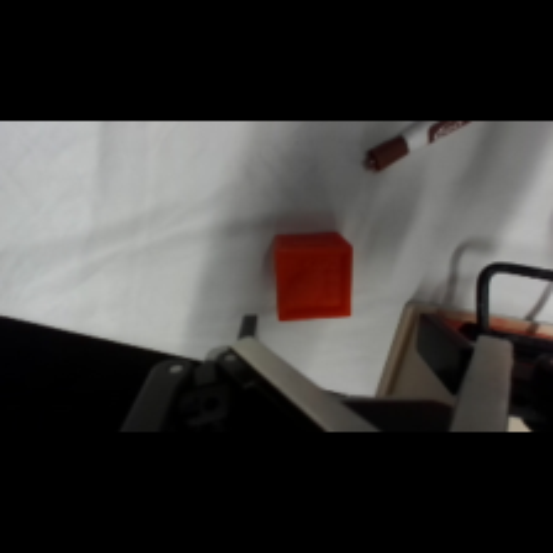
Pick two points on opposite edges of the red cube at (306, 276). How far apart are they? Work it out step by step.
Real size ≈ 5.6 cm
Opposite edges: (275, 276), (351, 276)
Apparent size = 351 - 275 = 76 px
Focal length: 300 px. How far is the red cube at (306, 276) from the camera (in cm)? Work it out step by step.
Distance = focal length · real size / apparent size = 300 · 5.6 / 76 = 22.1 cm
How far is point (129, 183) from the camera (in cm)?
24.0
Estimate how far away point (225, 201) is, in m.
0.246
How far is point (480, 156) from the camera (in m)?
0.238
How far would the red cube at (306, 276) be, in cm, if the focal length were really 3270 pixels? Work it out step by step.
Distance = focal length · real size / apparent size = 3270 · 5.6 / 76 = 240.9 cm
